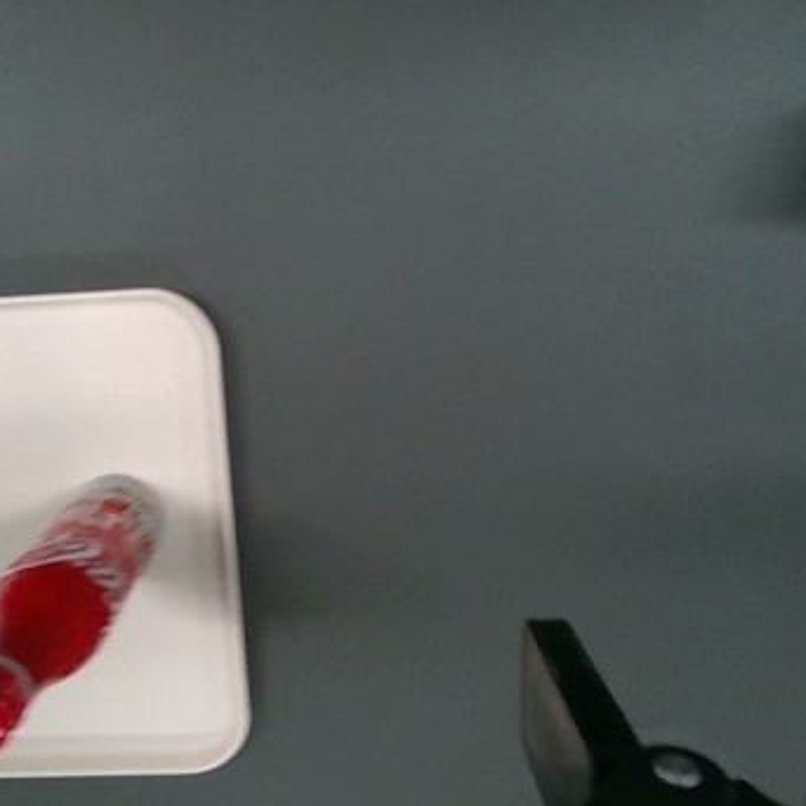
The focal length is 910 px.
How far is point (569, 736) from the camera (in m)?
0.108
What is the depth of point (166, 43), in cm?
44.8
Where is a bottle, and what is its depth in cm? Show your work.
Pixel: (53, 606)
Endpoints: (10, 567), (97, 646)
Size in pixels = √((97 - 10)² + (646 - 567)²) = 118 px
True size ≈ 4.9 cm
Distance = focal length · true size / size in pixels = 910 · 4.9 / 118 = 37.8 cm
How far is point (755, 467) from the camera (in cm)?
46.8
